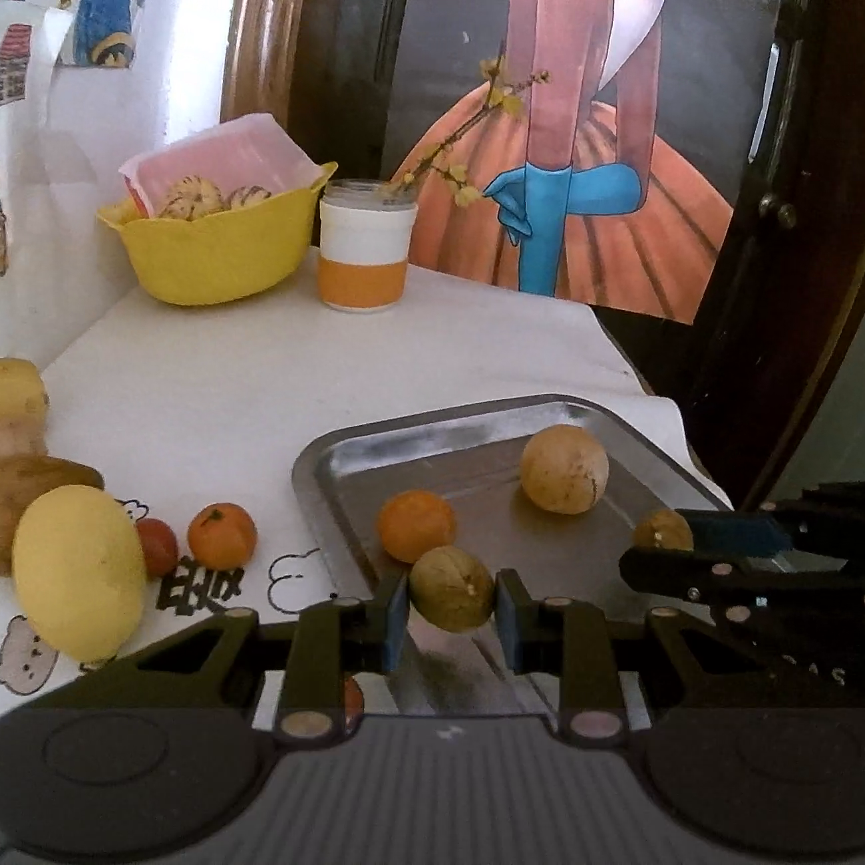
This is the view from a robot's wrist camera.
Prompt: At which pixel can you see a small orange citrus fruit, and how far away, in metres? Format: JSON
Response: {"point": [415, 524], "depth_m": 0.196}

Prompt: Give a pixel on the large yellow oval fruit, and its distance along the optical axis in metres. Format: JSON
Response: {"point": [77, 579], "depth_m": 0.122}

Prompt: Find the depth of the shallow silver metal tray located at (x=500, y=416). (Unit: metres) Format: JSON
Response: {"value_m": 0.288}

